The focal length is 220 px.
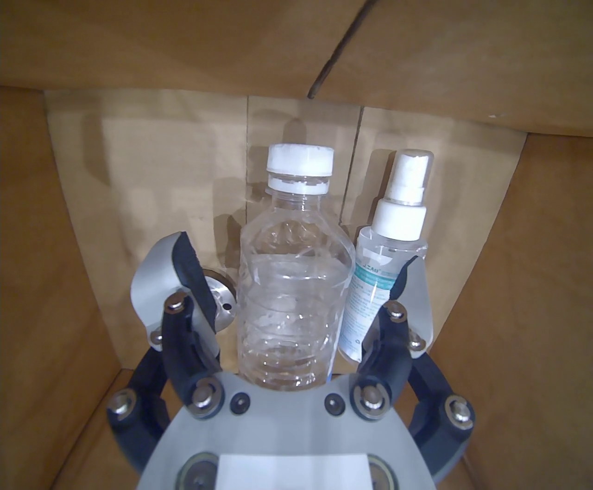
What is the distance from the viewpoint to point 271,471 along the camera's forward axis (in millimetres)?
47

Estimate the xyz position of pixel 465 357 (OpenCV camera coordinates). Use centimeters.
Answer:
(14.3, 9.0, 17.0)

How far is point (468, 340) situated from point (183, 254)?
217 millimetres

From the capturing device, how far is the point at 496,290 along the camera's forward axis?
150mm

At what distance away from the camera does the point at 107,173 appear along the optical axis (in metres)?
0.131

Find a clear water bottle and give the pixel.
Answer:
(294, 288)

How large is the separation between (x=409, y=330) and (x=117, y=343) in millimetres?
226

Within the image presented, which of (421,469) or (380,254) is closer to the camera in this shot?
(421,469)

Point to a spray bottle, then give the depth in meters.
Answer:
[378,259], 0.130 meters

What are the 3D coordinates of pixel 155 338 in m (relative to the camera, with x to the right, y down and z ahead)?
(-0.048, 0.034, 0.079)

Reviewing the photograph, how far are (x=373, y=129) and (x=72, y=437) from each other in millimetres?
283

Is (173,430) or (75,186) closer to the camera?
(173,430)

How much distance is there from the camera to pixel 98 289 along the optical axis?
163 millimetres

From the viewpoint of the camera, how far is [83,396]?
14.8 cm

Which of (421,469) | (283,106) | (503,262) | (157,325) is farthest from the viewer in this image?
(503,262)

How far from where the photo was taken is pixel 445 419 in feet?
0.203

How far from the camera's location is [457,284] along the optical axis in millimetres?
175

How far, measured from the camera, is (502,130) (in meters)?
0.127

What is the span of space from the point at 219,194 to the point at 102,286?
0.391 ft
